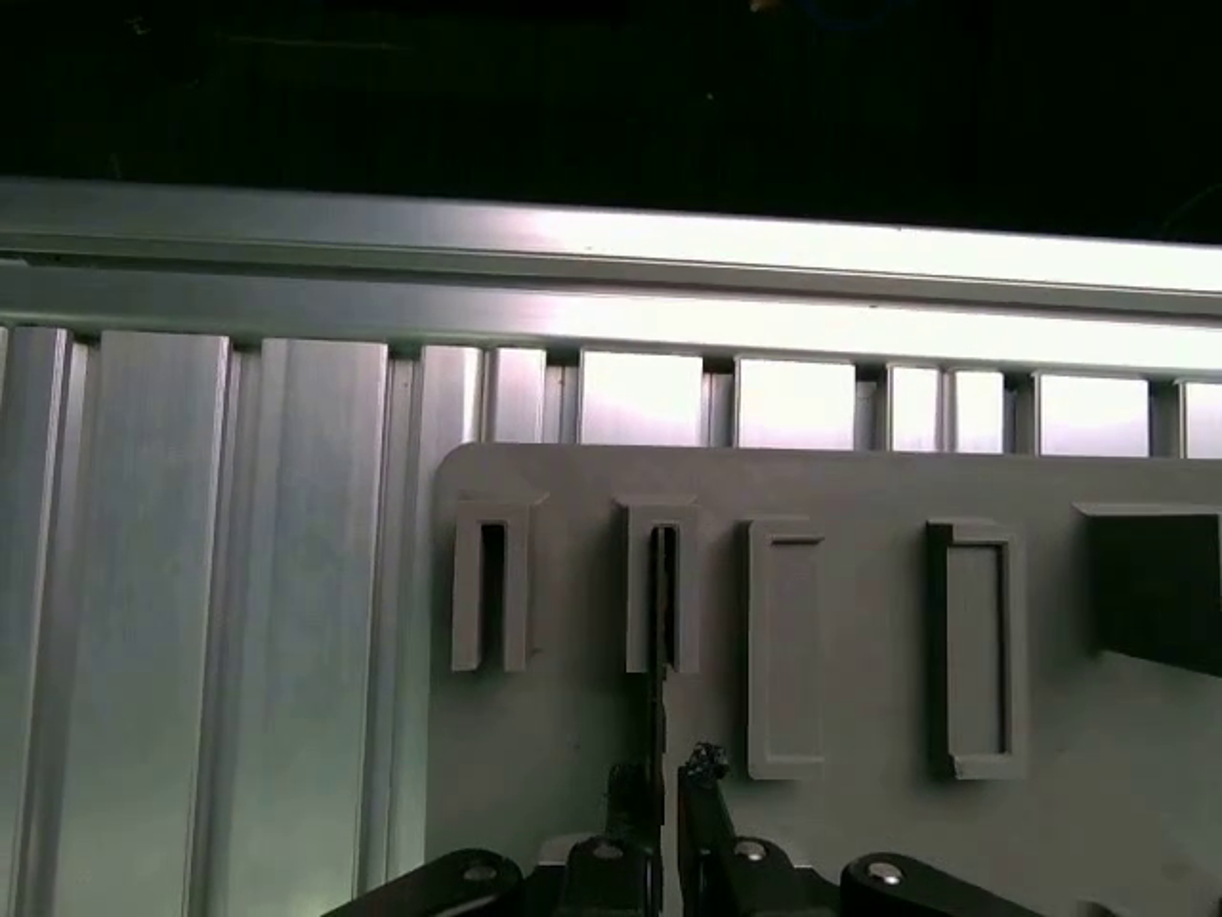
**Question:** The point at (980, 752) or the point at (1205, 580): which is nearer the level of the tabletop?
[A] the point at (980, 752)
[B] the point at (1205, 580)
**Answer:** A

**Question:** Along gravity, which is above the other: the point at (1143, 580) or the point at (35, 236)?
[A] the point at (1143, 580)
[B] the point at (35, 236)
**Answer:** A

